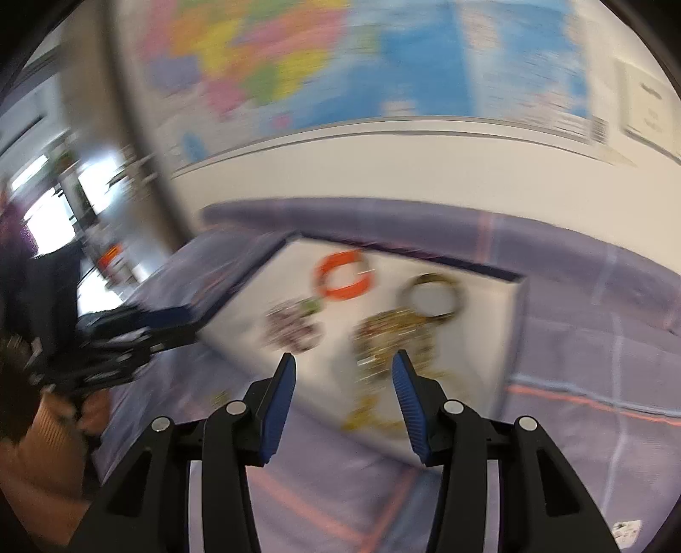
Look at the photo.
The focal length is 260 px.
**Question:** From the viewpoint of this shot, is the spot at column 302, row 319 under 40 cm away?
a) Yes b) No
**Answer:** a) Yes

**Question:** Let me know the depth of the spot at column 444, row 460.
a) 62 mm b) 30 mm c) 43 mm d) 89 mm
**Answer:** a) 62 mm

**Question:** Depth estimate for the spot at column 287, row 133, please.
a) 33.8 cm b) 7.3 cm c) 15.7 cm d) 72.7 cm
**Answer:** a) 33.8 cm

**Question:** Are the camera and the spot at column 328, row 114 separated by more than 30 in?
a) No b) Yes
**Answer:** a) No

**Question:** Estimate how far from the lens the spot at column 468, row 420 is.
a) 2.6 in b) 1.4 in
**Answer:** a) 2.6 in

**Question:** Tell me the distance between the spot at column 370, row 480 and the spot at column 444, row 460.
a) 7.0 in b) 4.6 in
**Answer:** b) 4.6 in

